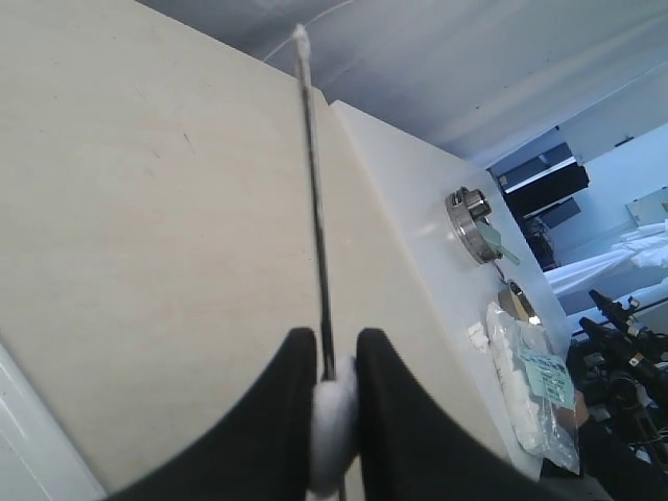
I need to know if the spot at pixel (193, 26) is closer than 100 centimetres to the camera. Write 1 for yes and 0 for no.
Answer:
1
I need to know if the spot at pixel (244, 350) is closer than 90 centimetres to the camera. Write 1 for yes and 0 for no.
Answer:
1
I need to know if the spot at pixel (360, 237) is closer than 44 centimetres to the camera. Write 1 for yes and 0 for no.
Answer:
0
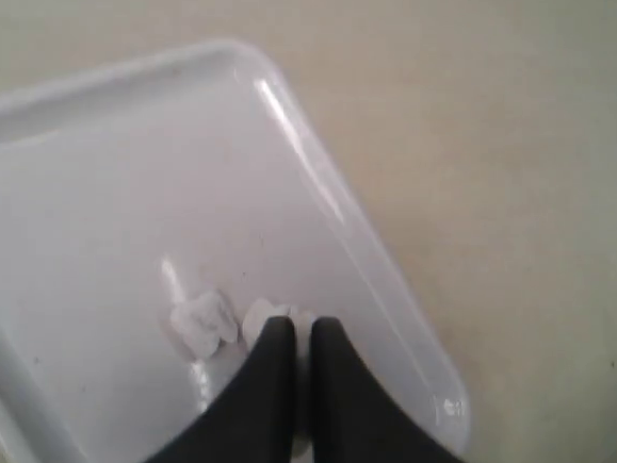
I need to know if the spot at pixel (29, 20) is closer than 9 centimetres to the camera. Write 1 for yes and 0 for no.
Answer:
0
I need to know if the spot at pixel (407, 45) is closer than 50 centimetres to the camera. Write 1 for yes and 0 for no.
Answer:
1
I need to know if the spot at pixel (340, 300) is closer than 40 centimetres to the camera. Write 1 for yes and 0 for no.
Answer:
1
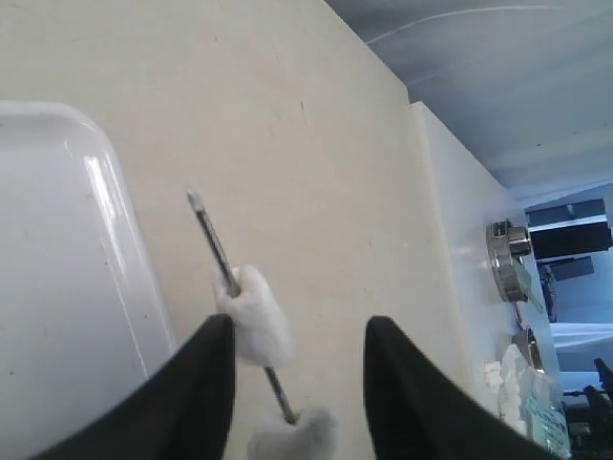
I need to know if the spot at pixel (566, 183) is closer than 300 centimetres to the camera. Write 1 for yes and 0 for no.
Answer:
1
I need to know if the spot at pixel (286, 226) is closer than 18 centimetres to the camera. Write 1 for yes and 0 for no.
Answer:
0
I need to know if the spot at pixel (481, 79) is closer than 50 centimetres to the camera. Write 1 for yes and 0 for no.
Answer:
0
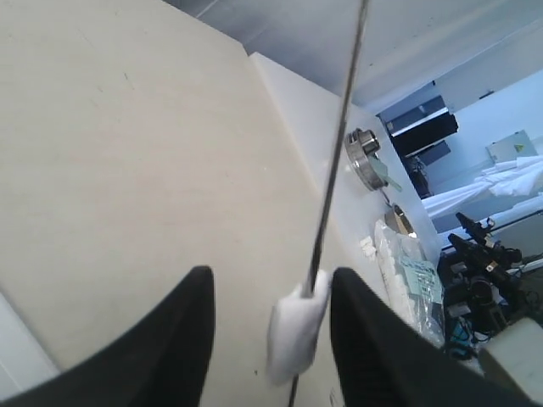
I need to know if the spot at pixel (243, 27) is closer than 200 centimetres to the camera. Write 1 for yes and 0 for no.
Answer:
1
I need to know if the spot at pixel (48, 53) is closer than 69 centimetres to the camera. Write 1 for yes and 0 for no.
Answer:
1
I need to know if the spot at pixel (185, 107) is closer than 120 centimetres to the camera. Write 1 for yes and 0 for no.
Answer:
1
